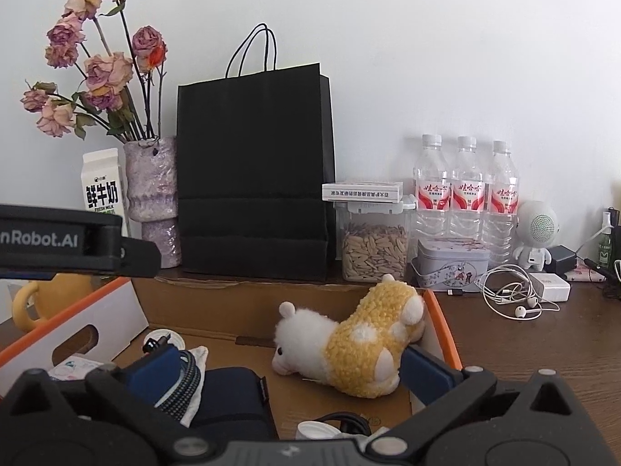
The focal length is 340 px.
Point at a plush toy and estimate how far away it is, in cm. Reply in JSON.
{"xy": [355, 354], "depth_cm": 23.6}
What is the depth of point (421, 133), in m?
0.512
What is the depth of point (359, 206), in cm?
44.7
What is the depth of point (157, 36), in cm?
39.0
